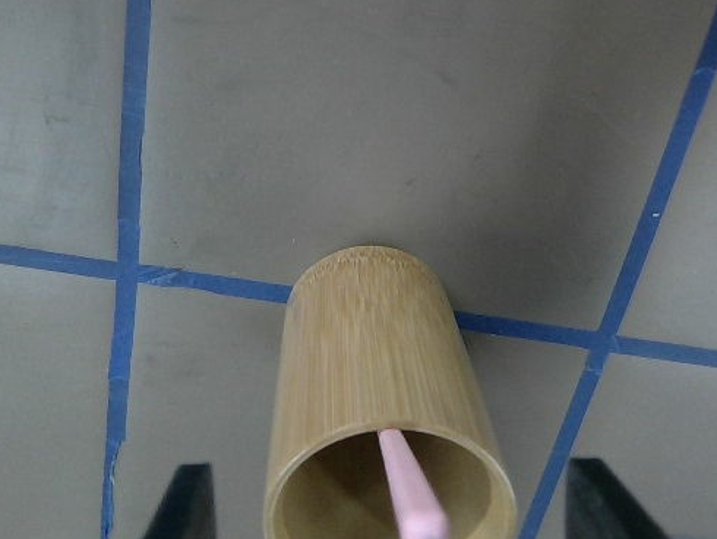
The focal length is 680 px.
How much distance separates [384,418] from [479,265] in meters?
0.14

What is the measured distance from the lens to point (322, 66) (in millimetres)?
281

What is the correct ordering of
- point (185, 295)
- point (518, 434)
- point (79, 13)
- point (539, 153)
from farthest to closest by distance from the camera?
point (518, 434), point (185, 295), point (539, 153), point (79, 13)

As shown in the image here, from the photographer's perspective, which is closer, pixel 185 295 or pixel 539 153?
pixel 539 153

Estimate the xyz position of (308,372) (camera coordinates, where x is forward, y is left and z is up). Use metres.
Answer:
(0.241, 0.018, -0.036)

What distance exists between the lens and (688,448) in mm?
378

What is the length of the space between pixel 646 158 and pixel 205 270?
0.678ft

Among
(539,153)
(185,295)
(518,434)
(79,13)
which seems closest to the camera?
(79,13)

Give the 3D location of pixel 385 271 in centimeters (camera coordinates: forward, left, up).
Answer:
(29.6, -1.2, -0.1)

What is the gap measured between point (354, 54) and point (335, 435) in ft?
0.52

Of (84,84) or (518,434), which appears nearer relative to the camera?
(84,84)

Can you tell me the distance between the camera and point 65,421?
35.7cm

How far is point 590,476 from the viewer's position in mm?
142

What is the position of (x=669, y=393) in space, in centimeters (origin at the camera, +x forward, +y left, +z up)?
(36.1, -16.1, -6.4)

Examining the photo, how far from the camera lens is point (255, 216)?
0.31 m

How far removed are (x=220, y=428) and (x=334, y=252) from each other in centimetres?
11.9

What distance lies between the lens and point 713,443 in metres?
0.38

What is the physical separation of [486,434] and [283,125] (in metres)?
0.15

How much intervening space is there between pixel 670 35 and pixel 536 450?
0.22m

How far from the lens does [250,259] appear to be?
1.048 feet

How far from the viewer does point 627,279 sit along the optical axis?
33.0cm

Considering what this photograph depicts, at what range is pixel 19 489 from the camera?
0.38 meters

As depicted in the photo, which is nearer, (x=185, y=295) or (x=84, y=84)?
(x=84, y=84)
